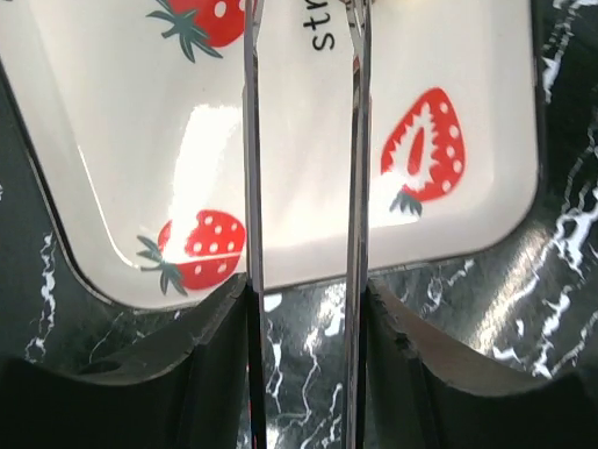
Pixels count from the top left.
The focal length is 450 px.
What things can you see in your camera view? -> I can see a white tray with strawberry prints, a black surface with white veins, and my black gripper with two shiny metal strips.
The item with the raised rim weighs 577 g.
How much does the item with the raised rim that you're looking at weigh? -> 577 g
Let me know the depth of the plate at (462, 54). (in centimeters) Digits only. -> 22.7
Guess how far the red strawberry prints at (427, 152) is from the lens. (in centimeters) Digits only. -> 24.3
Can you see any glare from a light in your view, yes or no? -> Yes
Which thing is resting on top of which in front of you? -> The white tray is resting on the black marbled surface.
